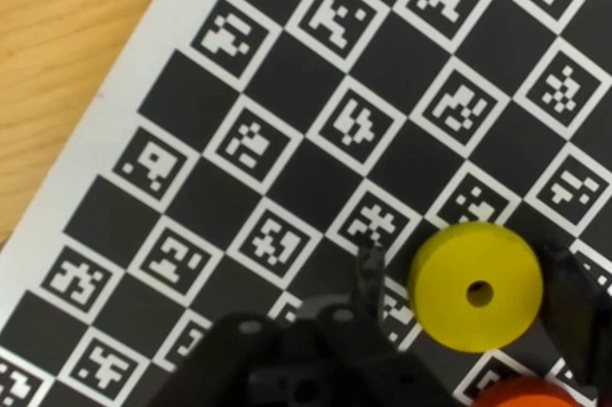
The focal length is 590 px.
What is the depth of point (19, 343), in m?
0.17
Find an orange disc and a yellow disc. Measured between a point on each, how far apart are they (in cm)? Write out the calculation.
Orange disc: pixel (527, 395), depth ≈ 16.8 cm
Yellow disc: pixel (477, 278), depth ≈ 15.5 cm
Difference in the image plane ≈ 3.9 cm
Depth difference = 16.8 - 15.5 = 1.3 cm
Distance = √(difference in the image plane² + depth difference²) = √(3.9² + 1.3²) = 4.1 cm
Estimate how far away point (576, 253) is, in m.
0.17
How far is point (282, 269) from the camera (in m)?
0.17
